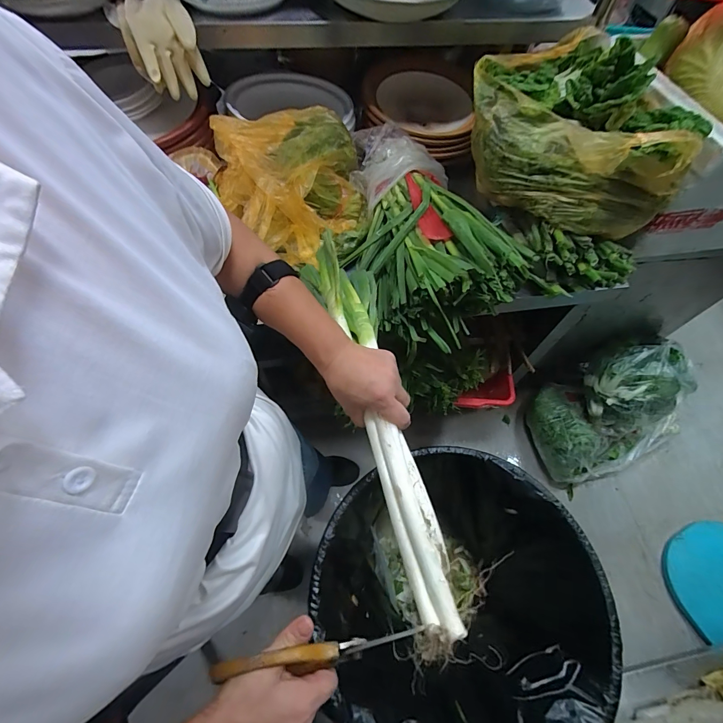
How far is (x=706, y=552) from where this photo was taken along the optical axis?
1.328 meters

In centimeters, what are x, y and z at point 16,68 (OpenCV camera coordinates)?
(-15.9, -13.5, 16.6)

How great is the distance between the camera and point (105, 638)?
0.168 meters

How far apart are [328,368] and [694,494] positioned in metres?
1.821

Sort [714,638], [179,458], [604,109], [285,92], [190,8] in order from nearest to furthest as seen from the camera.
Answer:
[179,458] → [604,109] → [190,8] → [285,92] → [714,638]

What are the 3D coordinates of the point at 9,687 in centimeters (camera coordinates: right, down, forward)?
(-14.0, 13.0, 14.3)

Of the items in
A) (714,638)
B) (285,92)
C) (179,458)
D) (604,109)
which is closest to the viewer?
(179,458)

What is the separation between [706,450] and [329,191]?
1965 mm

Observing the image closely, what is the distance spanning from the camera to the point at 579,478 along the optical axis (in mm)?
1342

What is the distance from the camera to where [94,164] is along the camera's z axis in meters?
0.191

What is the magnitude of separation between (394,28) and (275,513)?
94.9 centimetres

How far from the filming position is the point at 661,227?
778 millimetres

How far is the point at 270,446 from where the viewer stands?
15.44 inches

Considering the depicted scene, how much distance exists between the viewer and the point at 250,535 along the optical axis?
13.27 inches

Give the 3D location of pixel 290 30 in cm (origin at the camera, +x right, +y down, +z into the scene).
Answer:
(-14.6, -68.3, 74.3)

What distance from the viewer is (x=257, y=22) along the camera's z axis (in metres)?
0.730

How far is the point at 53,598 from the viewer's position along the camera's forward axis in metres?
0.156

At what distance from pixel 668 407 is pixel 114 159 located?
1.668 metres

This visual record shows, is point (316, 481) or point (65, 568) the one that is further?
point (316, 481)

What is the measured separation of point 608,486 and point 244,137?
169.3 centimetres

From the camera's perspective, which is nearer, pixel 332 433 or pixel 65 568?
pixel 65 568

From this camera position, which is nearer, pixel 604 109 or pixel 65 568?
pixel 65 568

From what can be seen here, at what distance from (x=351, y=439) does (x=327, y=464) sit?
13.1 centimetres
